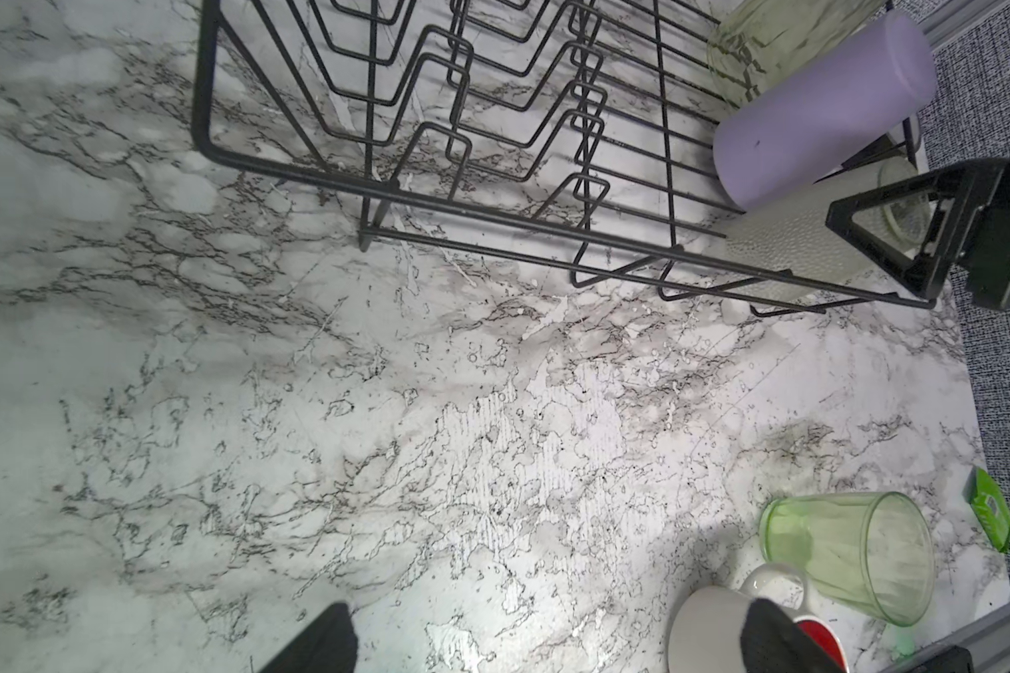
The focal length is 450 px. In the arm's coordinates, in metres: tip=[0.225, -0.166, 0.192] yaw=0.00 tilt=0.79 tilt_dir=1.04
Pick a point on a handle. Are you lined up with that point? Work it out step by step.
Handle: at (768, 572)
Spot straight below the gripper: (397, 522)
Offset right in the image ≈ 0.262 m
Offset up in the image ≈ -0.045 m
Image right, in the arm's axes = (cos(yaw), sin(yaw)) = (cos(0.00), sin(0.00)) = (1.000, 0.000)
Image up, in the arm's axes = (-sin(yaw), cos(yaw)) = (0.000, 1.000)
Move = offset right × image right + offset up × image up = 0.262 × (1.000, 0.000) + (-0.045) × (0.000, 1.000) = (0.262, -0.045) m
Target = tip + move = (0.225, -0.166) + (0.262, -0.045) = (0.487, -0.211) m
Distance to move = √(0.262² + (-0.045)²) = 0.266 m
Lined up (within 0.02 m)? 0.266 ≥ 0.02, so no
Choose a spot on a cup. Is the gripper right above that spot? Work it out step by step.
Cup: at (856, 538)
Spot straight below the gripper: (397, 522)
Offset right in the image ≈ 0.280 m
Offset up in the image ≈ -0.017 m
Image right, in the arm's axes = (cos(yaw), sin(yaw)) = (cos(0.00), sin(0.00)) = (1.000, 0.000)
Image up, in the arm's axes = (-sin(yaw), cos(yaw)) = (0.000, 1.000)
Move = offset right × image right + offset up × image up = 0.280 × (1.000, 0.000) + (-0.017) × (0.000, 1.000) = (0.280, -0.017) m
Target = tip + move = (0.225, -0.166) + (0.280, -0.017) = (0.505, -0.183) m
Distance to move = √(0.280² + (-0.017)²) = 0.281 m
Lined up (within 0.02 m)? 0.281 ≥ 0.02, so no
